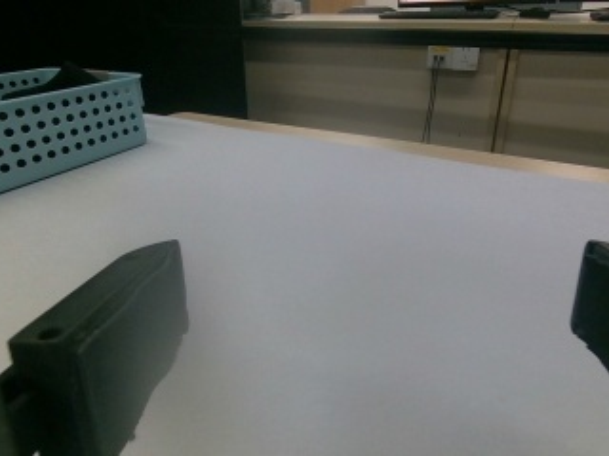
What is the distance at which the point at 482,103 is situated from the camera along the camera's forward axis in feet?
4.622

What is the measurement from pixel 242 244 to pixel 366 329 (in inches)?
5.04

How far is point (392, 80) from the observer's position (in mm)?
1515

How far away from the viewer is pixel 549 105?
1319mm

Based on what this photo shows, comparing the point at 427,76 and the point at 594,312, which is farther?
the point at 427,76

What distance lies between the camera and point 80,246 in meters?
0.326

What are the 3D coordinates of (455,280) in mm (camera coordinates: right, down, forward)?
(99, 34, 261)

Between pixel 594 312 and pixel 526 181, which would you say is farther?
pixel 526 181

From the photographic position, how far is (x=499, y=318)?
227mm

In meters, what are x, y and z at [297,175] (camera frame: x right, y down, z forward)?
(-0.006, -0.054, 0.430)

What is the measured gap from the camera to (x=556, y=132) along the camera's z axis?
1345 millimetres

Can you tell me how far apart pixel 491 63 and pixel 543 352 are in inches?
54.77

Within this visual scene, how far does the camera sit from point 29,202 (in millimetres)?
402

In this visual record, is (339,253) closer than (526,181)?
Yes

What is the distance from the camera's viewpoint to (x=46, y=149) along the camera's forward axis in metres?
0.442

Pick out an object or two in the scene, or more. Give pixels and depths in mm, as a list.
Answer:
- basket (33, 133): 430 mm

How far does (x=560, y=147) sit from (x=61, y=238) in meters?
1.514

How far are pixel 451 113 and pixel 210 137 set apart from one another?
117.0cm
